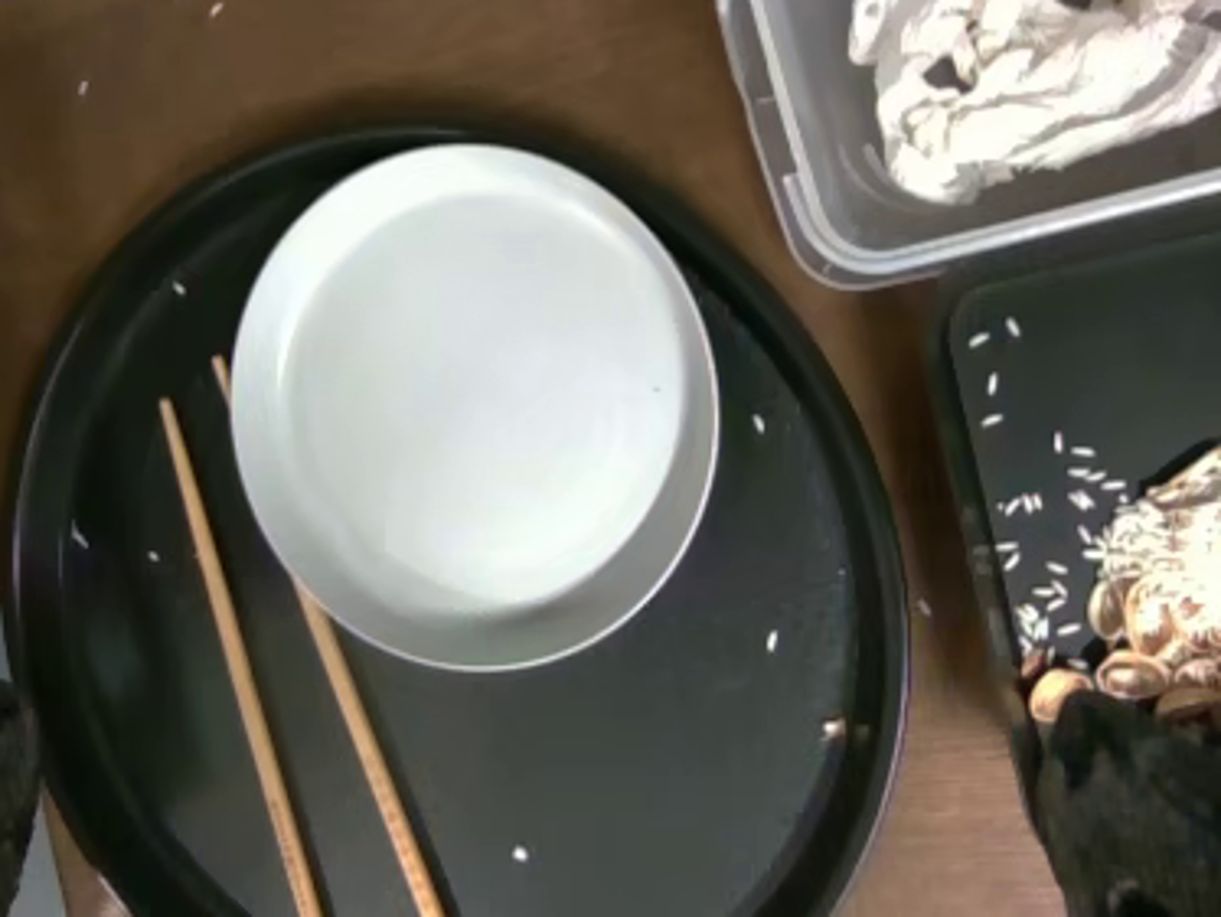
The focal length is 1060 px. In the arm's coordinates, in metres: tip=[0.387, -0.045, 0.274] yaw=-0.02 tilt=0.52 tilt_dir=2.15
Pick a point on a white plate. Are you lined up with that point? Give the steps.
White plate: at (471, 370)
Where the gripper would land: (789, 454)
Offset right in the image ≈ -0.115 m
Offset up in the image ≈ 0.028 m
Image right, in the arm's axes = (cos(yaw), sin(yaw)) = (cos(-0.02), sin(-0.02)) = (1.000, -0.020)
Image up, in the arm's axes = (-sin(yaw), cos(yaw)) = (0.020, 1.000)
Move = offset right * image right + offset up * image up = -0.115 * (1.000, -0.020) + 0.028 * (0.020, 1.000) = (-0.114, 0.030) m
New position = tip + move = (0.387, -0.045) + (-0.114, 0.030) = (0.273, -0.015) m
Length of the move = sqrt((-0.114)^2 + 0.030^2) = 0.118 m
Lined up (within 0.02 m)? 0.118 >= 0.02, so no
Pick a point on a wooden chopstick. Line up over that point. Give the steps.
Wooden chopstick: at (315, 611)
Where the gripper would land: (789, 454)
Offset right in the image ≈ -0.182 m
Offset up in the image ≈ -0.069 m
Image right, in the arm's axes = (cos(yaw), sin(yaw)) = (cos(-0.02), sin(-0.02)) = (1.000, -0.020)
Image up, in the arm's axes = (-sin(yaw), cos(yaw)) = (0.020, 1.000)
Move = offset right * image right + offset up * image up = -0.182 * (1.000, -0.020) + (-0.069) * (0.020, 1.000) = (-0.183, -0.065) m
New position = tip + move = (0.387, -0.045) + (-0.183, -0.065) = (0.204, -0.110) m
Length of the move = sqrt((-0.183)^2 + (-0.065)^2) = 0.194 m
Already lined up (within 0.02 m)? 0.194 >= 0.02, so no
